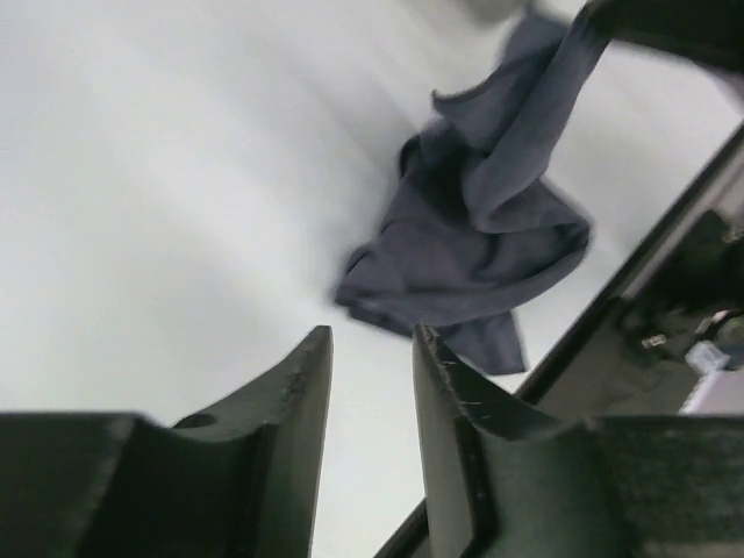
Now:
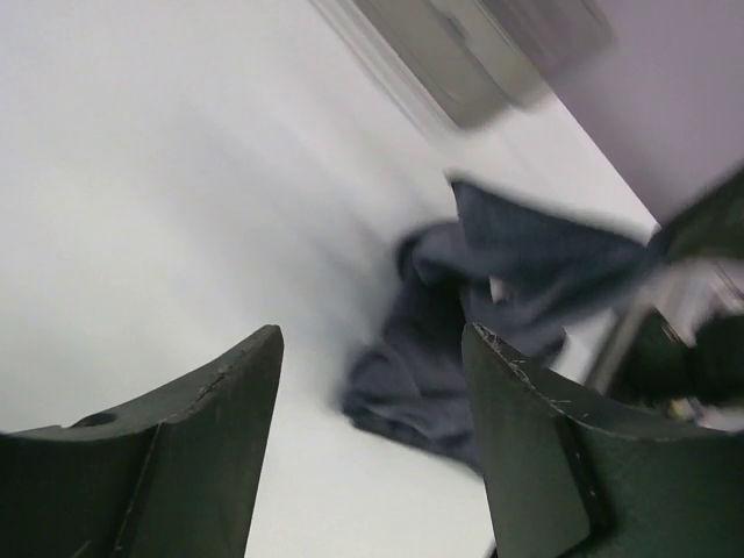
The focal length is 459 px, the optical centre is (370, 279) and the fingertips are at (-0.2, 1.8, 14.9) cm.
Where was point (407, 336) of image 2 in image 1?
[399, 232]
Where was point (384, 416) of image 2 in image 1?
[374, 309]
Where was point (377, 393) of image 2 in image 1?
[367, 288]
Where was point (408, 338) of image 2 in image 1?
[400, 234]
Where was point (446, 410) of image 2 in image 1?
[434, 306]
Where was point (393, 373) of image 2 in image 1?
[381, 271]
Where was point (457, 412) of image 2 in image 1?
[444, 307]
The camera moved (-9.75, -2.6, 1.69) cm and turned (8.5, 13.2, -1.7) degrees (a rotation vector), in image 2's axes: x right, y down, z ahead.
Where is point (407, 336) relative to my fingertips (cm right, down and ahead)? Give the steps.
Same point in image 1: (399, 232)
Lens distortion: small
With the camera's turn undone = (399, 232) rotated by (-8.5, -13.2, 1.7) degrees = (293, 300)
Parallax in x = 293 - 407 = -114 px
Pixels from centre = 293 - 370 = -77 px
Depth = (focal length · move right - pixels from centre · move ahead) / parallax = (459 · (-9.75) - (-77) · 1.69) / (-114) = (-4475.25 - (-130.13)) / (-114) = -4345.12 / (-114) = 38.1 cm
Right of the camera = (x - centre x) · depth / focal length = (407 - 370) · 38.1 / 459 = 3.1 cm
Down from the camera = (y - centre y) · depth / focal length = (336 - 279) · 38.1 / 459 = 4.7 cm
Offset = (right, down, depth) - fingertips = (3.1, 4.7, 38.1) - (-0.2, 1.8, 14.9) = (3.3, 2.9, 23.2) cm
Between the fingers? no
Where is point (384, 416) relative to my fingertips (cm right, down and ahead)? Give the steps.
Same point in image 1: (374, 309)
Lens distortion: small
With the camera's turn undone = (374, 309) rotated by (-8.5, -13.2, 1.7) degrees = (263, 379)
Parallax in x = 263 - 384 = -121 px
Pixels from centre = 263 - 370 = -107 px
Depth = (focal length · move right - pixels from centre · move ahead) / parallax = (459 · (-9.75) - (-107) · 1.69) / (-121) = (-4475.25 - (-180.83)) / (-121) = -4294.42 / (-121) = 35.5 cm
Right of the camera = (x - centre x) · depth / focal length = (384 - 370) · 35.5 / 459 = 1.1 cm
Down from the camera = (y - centre y) · depth / focal length = (416 - 279) · 35.5 / 459 = 10.6 cm
Offset = (right, down, depth) - fingertips = (1.1, 10.6, 35.5) - (-0.2, 1.8, 14.9) = (1.3, 8.8, 20.6) cm
Between the fingers? no
